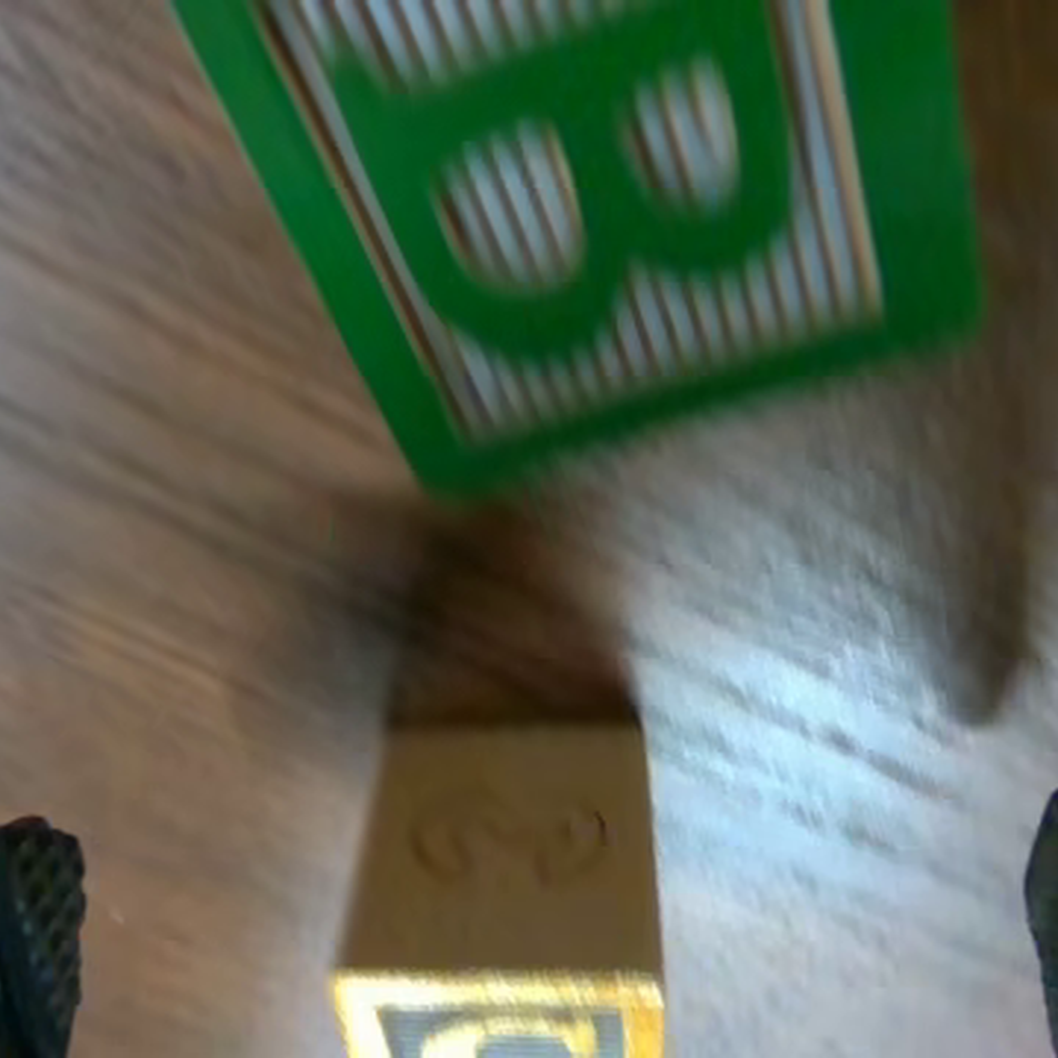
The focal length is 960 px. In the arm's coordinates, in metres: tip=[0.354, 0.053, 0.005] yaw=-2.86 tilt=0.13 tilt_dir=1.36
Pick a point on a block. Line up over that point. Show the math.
Block: pixel (501, 953)
Where the gripper would land: (516, 869)
Offset right in the image ≈ -0.001 m
Offset up in the image ≈ 0.005 m (as if seen from straight overhead; perspective puts the point's pixel below the landing spot)
Image right, in the arm's axes = (cos(yaw), sin(yaw)) = (cos(-2.86), sin(-2.86)) = (-0.961, -0.278)
Image up, in the arm's axes = (-sin(yaw), cos(yaw)) = (0.278, -0.961)
Move = offset right * image right + offset up * image up = -0.001 * (-0.961, -0.278) + 0.005 * (0.278, -0.961) = (0.002, -0.005) m
New position = tip + move = (0.354, 0.053) + (0.002, -0.005) = (0.356, 0.048) m
Length of the move = sqrt(0.002^2 + (-0.005)^2) = 0.005 m
Lined up already (within 0.02 m)? 0.005 < 0.02, so yes
